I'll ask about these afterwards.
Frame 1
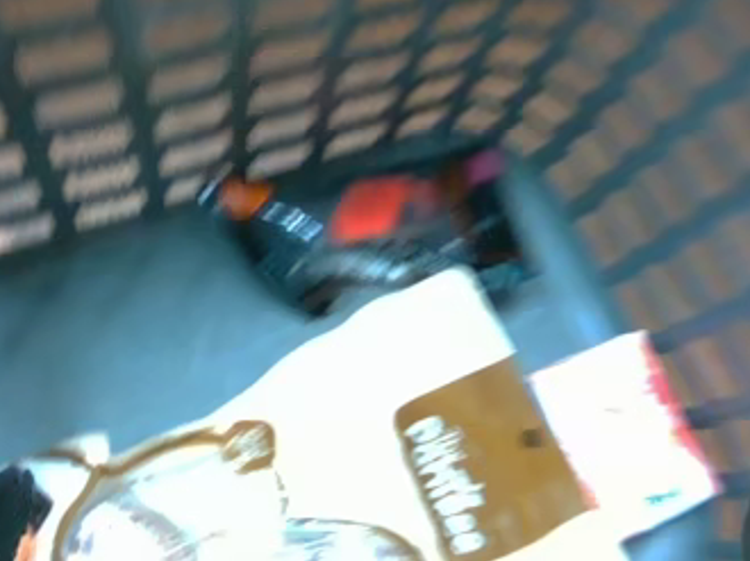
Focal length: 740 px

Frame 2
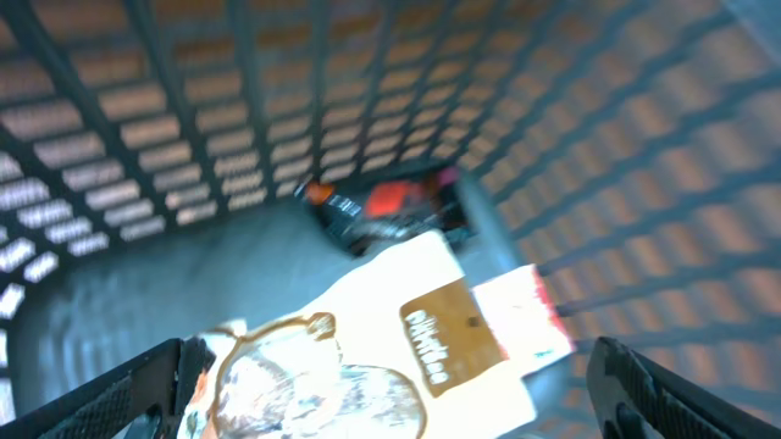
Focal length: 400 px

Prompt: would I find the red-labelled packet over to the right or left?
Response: Right

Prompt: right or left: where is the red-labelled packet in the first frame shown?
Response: Right

